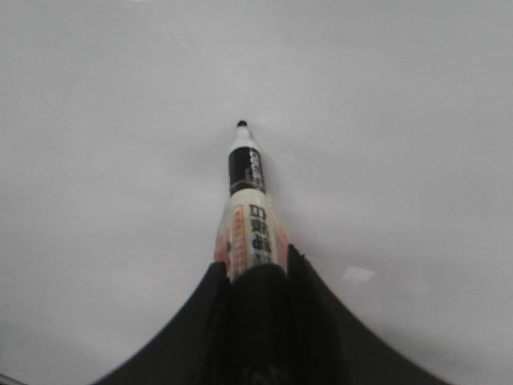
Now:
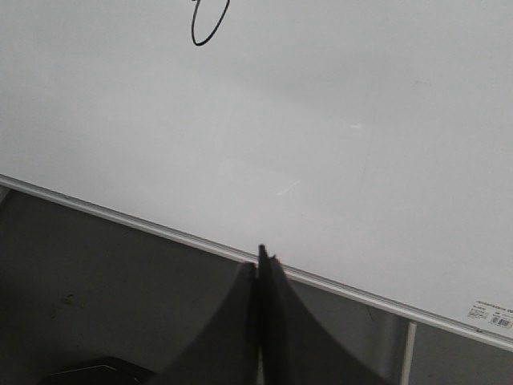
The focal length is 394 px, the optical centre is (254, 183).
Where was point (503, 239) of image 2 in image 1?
out of view
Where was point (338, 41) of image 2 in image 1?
[447, 257]
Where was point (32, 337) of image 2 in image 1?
out of view
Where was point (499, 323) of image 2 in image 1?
out of view
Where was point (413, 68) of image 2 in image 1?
out of view
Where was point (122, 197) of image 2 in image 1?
out of view
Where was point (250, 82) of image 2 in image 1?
hidden
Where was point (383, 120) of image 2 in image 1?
out of view
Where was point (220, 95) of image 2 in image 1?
hidden
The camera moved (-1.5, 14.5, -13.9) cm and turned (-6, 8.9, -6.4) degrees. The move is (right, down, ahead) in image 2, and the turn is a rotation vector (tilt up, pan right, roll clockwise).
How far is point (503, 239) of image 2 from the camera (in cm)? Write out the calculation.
Match in image 1: out of view, so can't triangulate
Depth by eye ≈ 38.6 cm
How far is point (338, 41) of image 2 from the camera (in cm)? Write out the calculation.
Match in image 1: (447, 257)
Lens distortion: small
With the camera's turn undone = (447, 257) rotated by (6, -8.9, 6.4) degrees = (367, 228)
Disparity in y = 228 - 41 = 187 px
Pixels from centre = 228 - 183 = 45 px
Depth = (focal length × move down - pixels from centre × move ahead) / disparity = (394 × 14.5 - 45 × (-13.9)) / 187 = (5713 - (-625.5)) / 187 = 6338.5 / 187 = 33.9 cm
